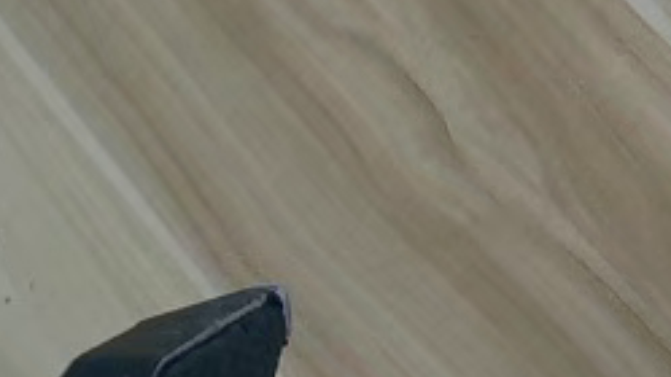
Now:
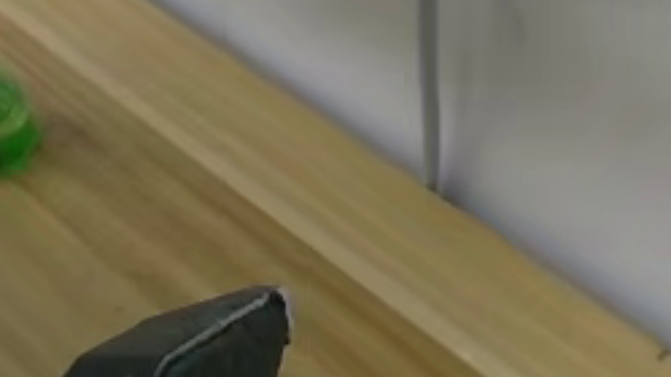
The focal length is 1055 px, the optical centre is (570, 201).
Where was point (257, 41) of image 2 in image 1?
out of view
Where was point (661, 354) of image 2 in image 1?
out of view
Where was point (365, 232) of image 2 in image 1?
out of view
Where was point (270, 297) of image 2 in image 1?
on the gripper
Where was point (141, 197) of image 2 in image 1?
out of view
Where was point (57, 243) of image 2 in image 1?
out of view
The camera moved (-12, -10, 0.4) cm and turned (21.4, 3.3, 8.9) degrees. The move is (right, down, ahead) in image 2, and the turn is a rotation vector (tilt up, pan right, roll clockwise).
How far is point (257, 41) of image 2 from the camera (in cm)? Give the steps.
In image 1: out of view, so can't triangulate
Estimated depth ≈ 50.6 cm
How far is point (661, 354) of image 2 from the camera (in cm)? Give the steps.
In image 1: out of view, so can't triangulate
Estimated depth ≈ 39.3 cm
